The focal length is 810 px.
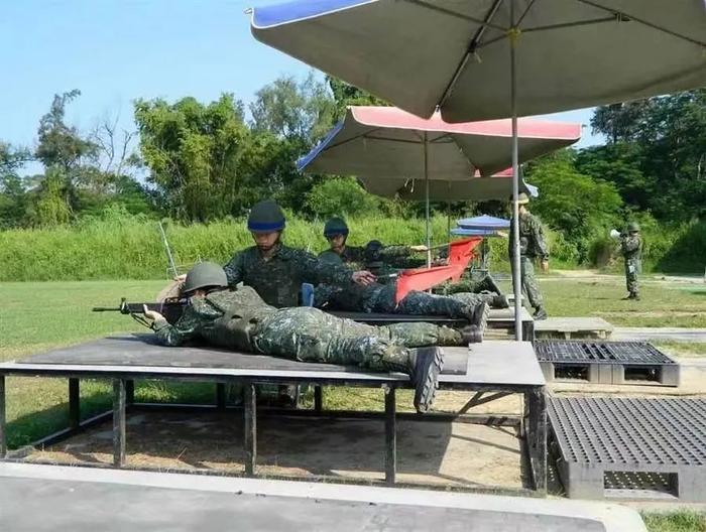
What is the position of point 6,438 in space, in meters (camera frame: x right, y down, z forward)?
(-2.14, 1.07, 5.02)

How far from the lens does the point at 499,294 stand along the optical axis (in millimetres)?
7195

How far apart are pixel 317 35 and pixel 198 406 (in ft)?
9.74

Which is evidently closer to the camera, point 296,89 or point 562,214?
point 562,214

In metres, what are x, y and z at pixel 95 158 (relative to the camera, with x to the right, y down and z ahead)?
(-16.96, -7.07, 53.38)

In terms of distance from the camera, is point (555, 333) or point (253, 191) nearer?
point (555, 333)

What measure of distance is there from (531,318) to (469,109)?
1729mm

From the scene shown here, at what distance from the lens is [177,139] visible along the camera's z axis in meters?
46.8

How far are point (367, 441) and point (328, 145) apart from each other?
4.43m

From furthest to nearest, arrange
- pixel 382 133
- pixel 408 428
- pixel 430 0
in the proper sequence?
pixel 382 133 → pixel 408 428 → pixel 430 0

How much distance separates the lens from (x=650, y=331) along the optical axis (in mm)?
10344

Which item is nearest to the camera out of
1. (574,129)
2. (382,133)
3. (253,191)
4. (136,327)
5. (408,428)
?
(408,428)

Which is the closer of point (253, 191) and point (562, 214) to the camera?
point (562, 214)

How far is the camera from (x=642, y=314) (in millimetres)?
12570

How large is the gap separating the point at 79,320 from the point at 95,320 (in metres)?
0.28

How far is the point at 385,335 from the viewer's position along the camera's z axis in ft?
15.0

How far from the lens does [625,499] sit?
12.4 feet

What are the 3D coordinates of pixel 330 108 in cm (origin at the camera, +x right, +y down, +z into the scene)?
(-136, -947, 4866)

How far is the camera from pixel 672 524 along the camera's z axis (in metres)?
3.48

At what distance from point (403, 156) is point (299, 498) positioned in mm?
6771

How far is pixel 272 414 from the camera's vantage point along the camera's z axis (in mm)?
5887

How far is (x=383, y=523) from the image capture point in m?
3.17

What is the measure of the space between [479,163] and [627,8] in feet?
16.4
